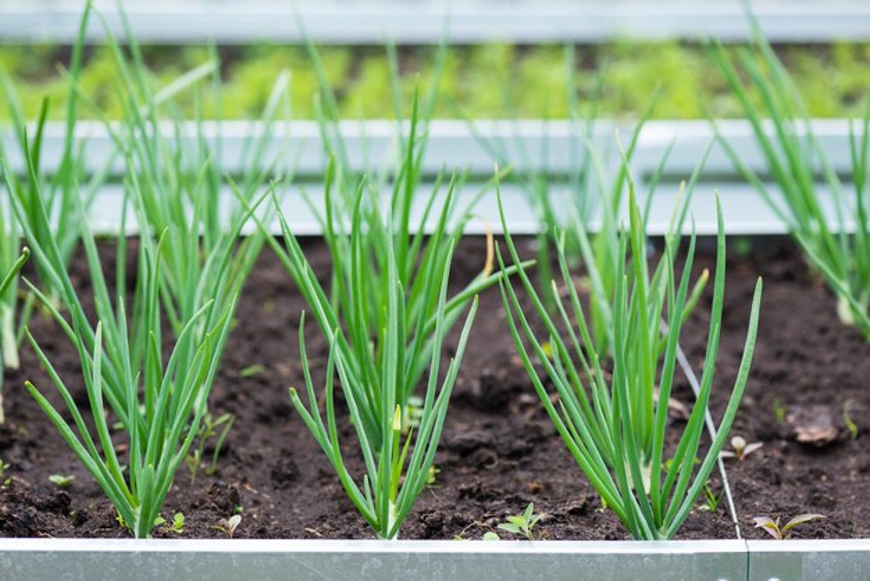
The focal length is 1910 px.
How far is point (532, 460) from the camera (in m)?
1.547
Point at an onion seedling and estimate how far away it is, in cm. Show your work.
Position in the image: (127, 377)
Opposite edges: (29, 160), (149, 533)
Size in pixels = sqrt((149 - 29)^2 + (533 - 160)^2) = 392 px
Actual size: about 28.4 cm
Depth = focal length * actual size / size in pixels = 1910 * 28.4 / 392 = 138.4 cm
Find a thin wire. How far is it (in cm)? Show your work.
Position in the image: (709, 428)
Opposite edges: (662, 320), (742, 537)
Size in pixels = sqrt((742 - 662)^2 + (537 - 320)^2) = 231 px
Actual size: about 20.1 cm
Depth = focal length * actual size / size in pixels = 1910 * 20.1 / 231 = 166.2 cm
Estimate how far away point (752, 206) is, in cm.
220.8
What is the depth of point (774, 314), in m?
1.826
